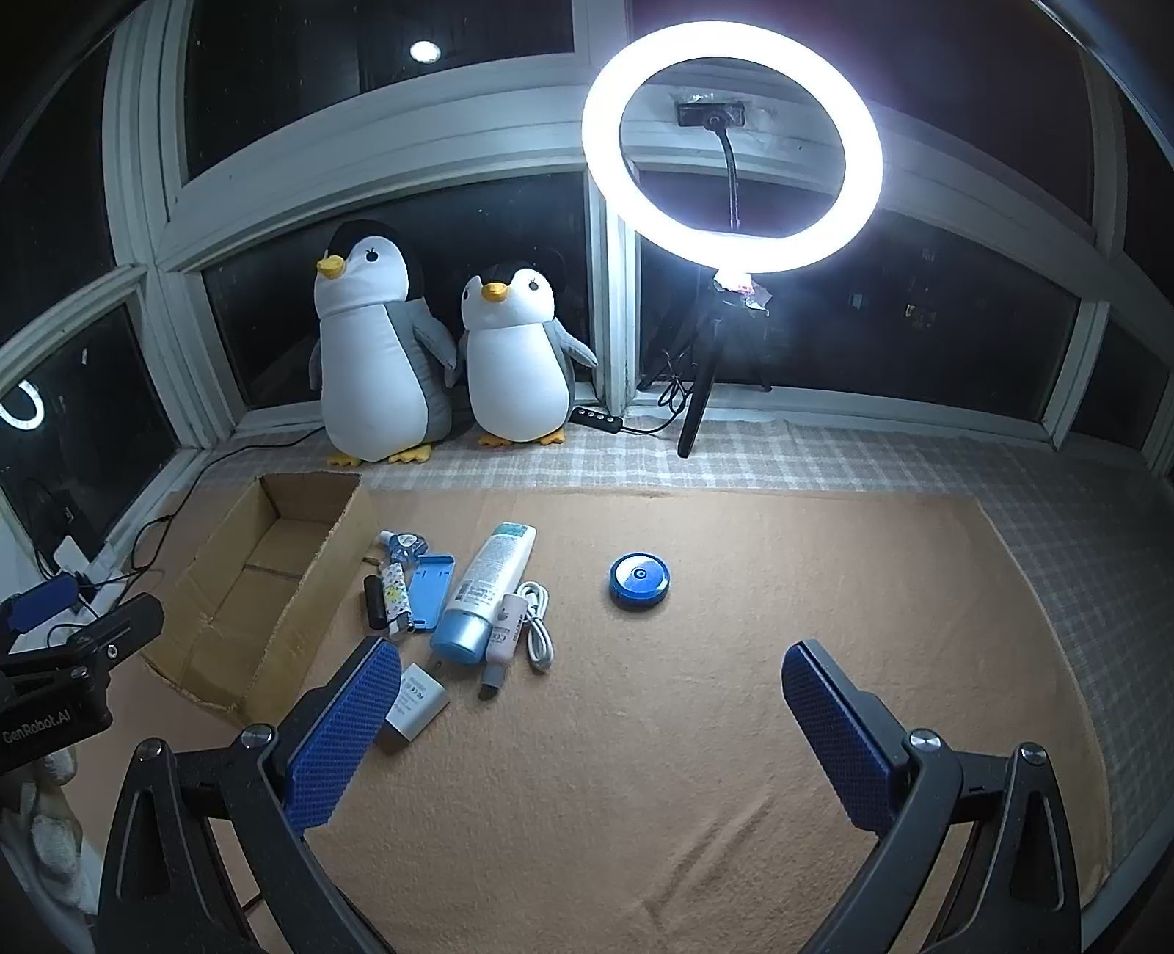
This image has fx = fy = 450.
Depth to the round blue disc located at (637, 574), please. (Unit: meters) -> 0.371 meters
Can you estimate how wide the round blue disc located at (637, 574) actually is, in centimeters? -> 4.9 centimeters
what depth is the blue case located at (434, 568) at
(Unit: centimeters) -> 39.6 centimeters
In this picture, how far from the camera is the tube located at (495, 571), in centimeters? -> 36.2 centimeters
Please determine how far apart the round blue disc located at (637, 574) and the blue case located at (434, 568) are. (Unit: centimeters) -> 18.4 centimeters
